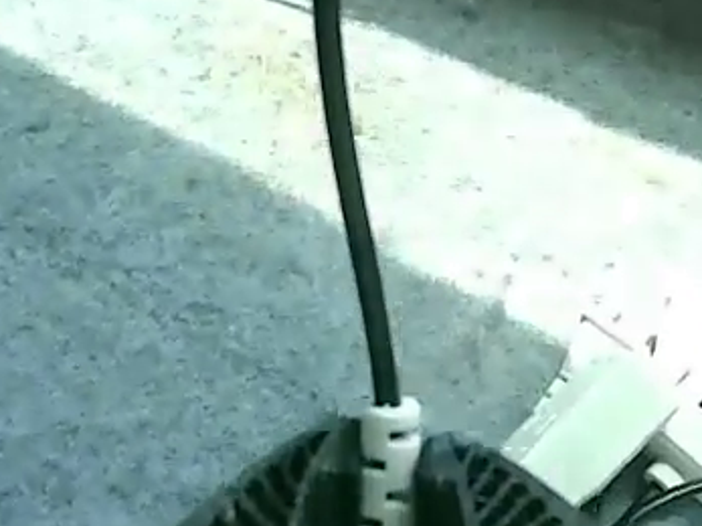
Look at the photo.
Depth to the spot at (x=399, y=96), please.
348 mm.
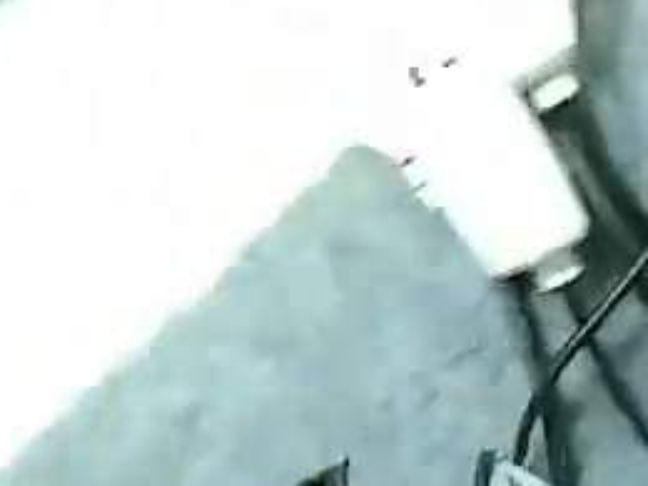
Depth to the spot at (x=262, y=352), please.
296 mm.
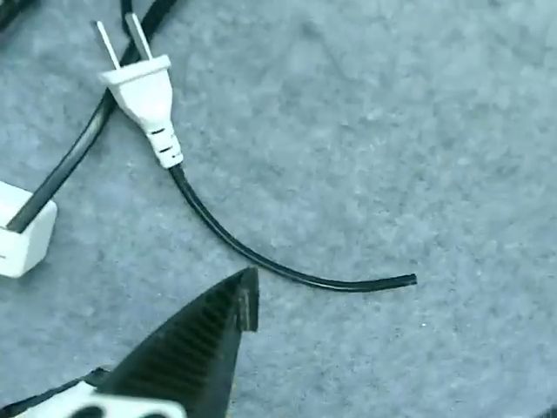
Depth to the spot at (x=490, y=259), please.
179 mm.
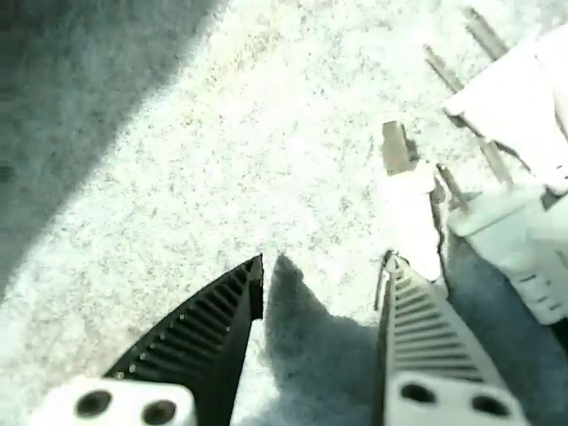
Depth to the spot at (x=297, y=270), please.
119 mm.
